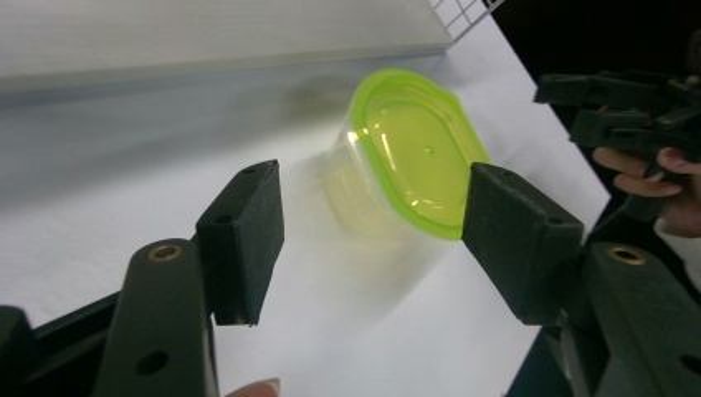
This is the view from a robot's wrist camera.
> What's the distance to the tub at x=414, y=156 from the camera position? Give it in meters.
Approximately 0.192 meters.
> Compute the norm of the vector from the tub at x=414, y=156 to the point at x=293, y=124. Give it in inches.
I'd say 3.3 inches.
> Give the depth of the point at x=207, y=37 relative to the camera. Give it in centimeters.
The depth is 19.6 centimeters.
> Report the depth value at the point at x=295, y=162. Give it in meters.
Estimated at 0.217 meters.
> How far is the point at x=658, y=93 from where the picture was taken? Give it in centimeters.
The depth is 27.0 centimeters.
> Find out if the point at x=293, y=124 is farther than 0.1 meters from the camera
yes
